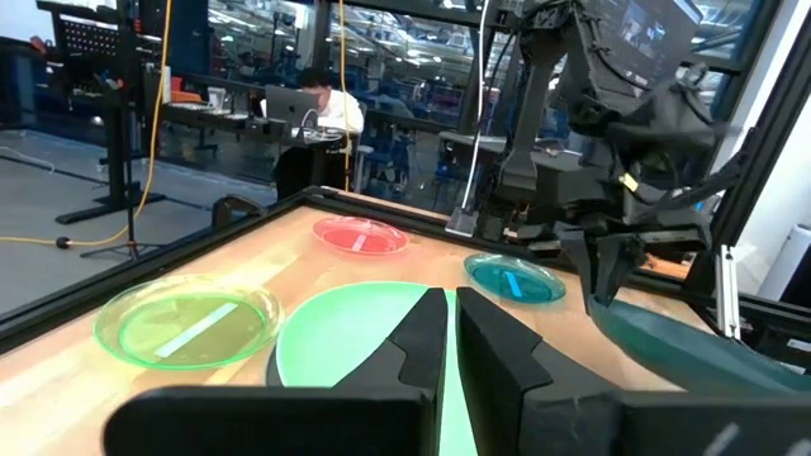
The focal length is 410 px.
the light green plate at (338, 327) distance from viewpoint: 37.5 cm
sideways and up-down end effector shift to the light green plate at (338, 327): 7.5 cm left and 15.4 cm down
